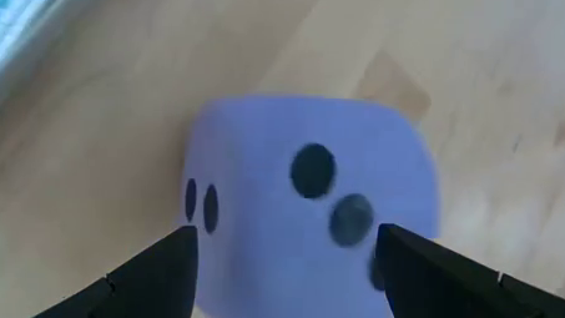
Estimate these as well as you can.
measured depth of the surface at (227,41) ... 193 mm
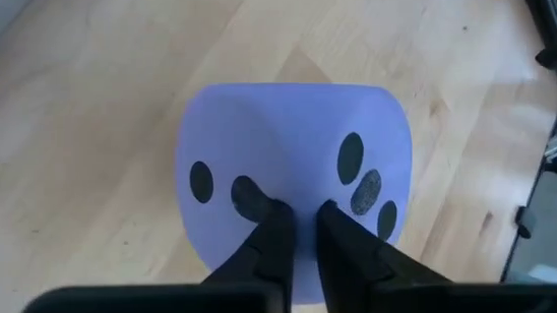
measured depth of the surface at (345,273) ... 70 mm
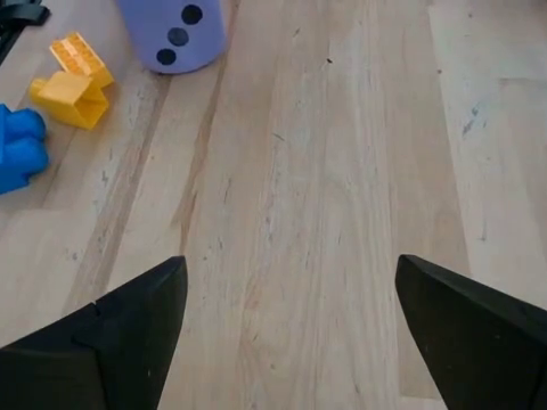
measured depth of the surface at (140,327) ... 72 mm
